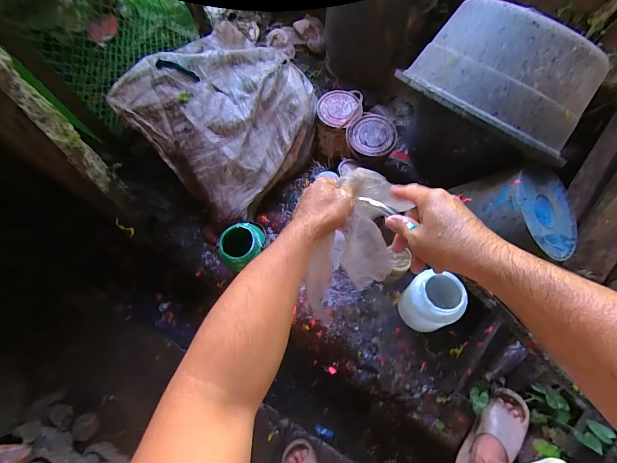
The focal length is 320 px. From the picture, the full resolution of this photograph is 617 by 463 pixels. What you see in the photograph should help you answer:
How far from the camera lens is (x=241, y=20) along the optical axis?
5.618 feet

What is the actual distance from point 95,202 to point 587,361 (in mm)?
1216

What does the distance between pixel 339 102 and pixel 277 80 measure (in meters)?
0.252

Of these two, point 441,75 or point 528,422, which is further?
point 528,422

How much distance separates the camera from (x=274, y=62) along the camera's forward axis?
126.7cm

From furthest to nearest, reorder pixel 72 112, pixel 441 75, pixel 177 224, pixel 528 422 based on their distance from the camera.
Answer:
1. pixel 177 224
2. pixel 72 112
3. pixel 528 422
4. pixel 441 75

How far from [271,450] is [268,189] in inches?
38.70

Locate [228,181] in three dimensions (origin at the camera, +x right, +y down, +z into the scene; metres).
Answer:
(-0.288, -0.183, 1.151)

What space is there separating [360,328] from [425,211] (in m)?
0.871

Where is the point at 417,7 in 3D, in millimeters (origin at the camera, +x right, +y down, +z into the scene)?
(510, -1051, 1494)

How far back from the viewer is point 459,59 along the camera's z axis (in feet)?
2.660

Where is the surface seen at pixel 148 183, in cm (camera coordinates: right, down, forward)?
(-62.3, -18.6, 123.7)

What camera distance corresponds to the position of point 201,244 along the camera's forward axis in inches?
50.19

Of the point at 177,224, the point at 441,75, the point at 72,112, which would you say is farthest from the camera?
the point at 177,224

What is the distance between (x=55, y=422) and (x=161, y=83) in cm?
130.4

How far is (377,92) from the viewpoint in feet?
4.607

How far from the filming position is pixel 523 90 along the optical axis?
2.485 ft

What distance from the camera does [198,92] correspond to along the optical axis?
44.43 inches

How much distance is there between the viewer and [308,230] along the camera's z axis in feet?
1.386

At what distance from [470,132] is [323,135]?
0.610 metres

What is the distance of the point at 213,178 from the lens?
1.139m

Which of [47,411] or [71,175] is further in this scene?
[47,411]

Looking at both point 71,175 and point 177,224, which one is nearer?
point 71,175
